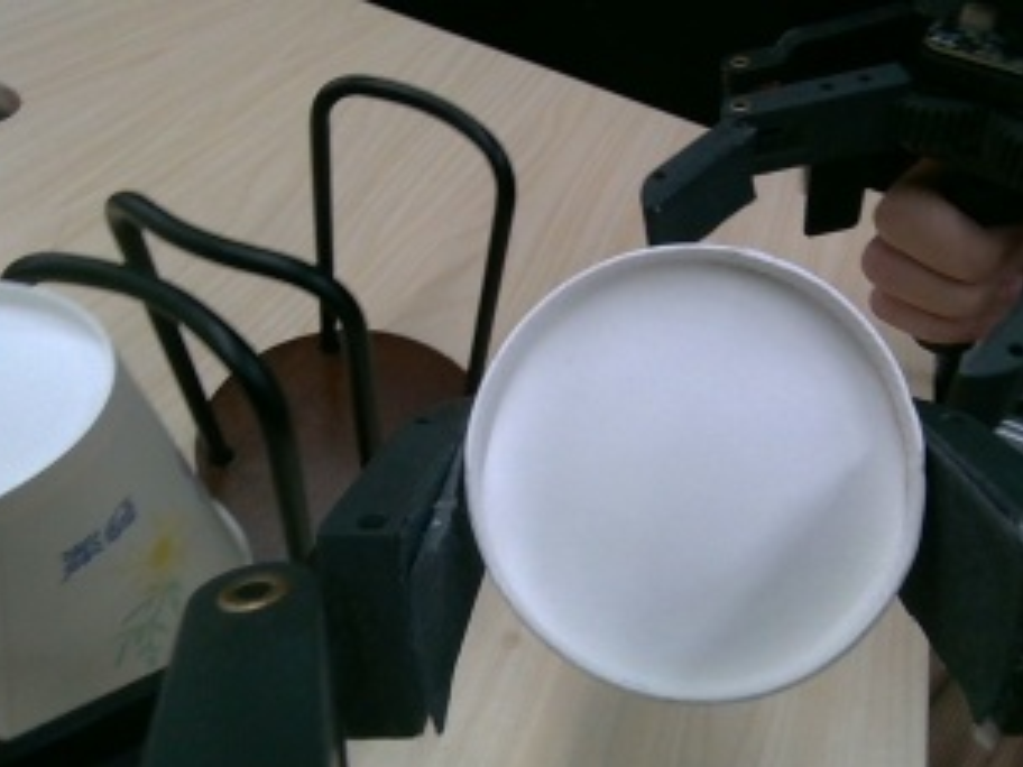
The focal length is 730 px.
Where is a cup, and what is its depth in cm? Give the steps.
Pixel: (694, 452)
Endpoints: (466, 474), (920, 474)
Size in the image = 920 − 466 = 454 px
Physical size ≈ 5.1 cm
Depth = focal length × physical size ÷ size in the image = 730 × 5.1 ÷ 454 = 8.2 cm
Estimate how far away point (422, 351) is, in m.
0.309
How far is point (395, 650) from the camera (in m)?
0.070
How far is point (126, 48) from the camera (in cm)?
42.1
